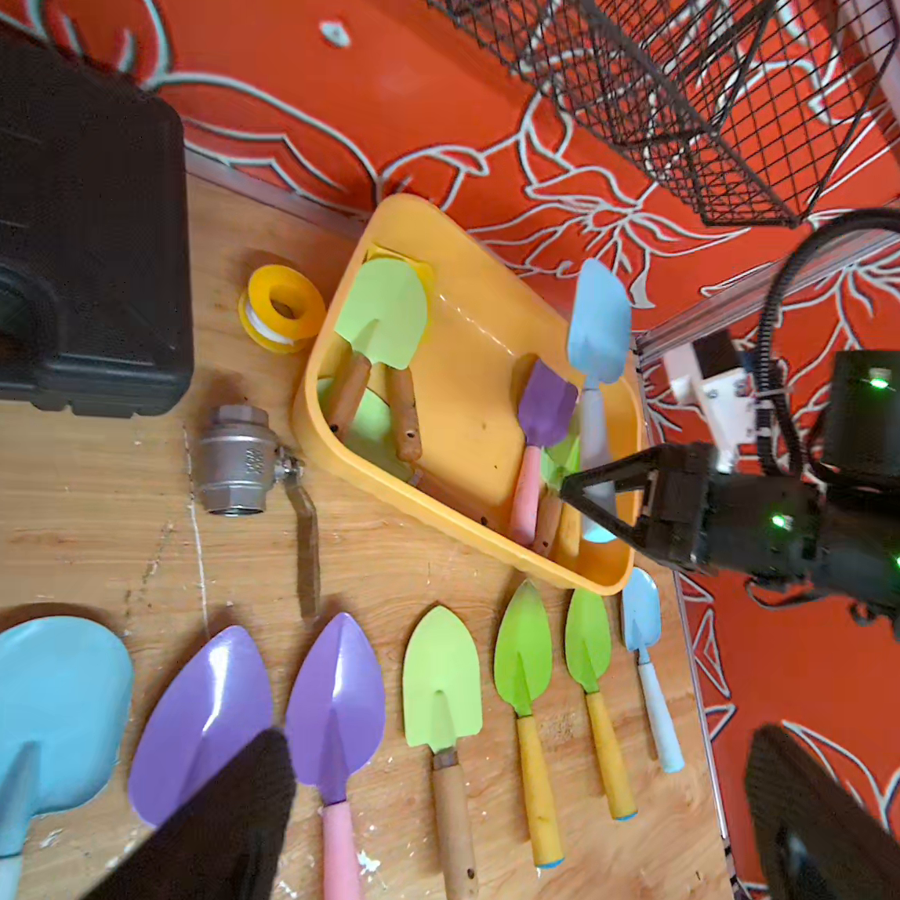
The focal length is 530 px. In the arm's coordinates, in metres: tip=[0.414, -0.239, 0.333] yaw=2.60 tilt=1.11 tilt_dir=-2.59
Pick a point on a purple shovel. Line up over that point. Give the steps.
Purple shovel: pixel (211, 713)
Where the gripper would land: (149, 733)
Offset right in the image ≈ 0.030 m
Offset up in the image ≈ 0.010 m
Image right, in the arm's axes = (cos(yaw), sin(yaw)) = (cos(2.60), sin(2.60)) = (-0.857, 0.516)
Image up, in the arm's axes = (-sin(yaw), cos(yaw)) = (-0.516, -0.857)
Move = offset right × image right + offset up × image up = 0.030 × (-0.857, 0.516) + 0.010 × (-0.516, -0.857) = (-0.031, 0.007) m
Goal = tip + move = (0.414, -0.239) + (-0.031, 0.007) = (0.383, -0.232) m
Distance to move = √((-0.031)² + 0.007²) = 0.032 m
Lined up before the move (within 0.02 m)? 0.032 ≥ 0.02, so no
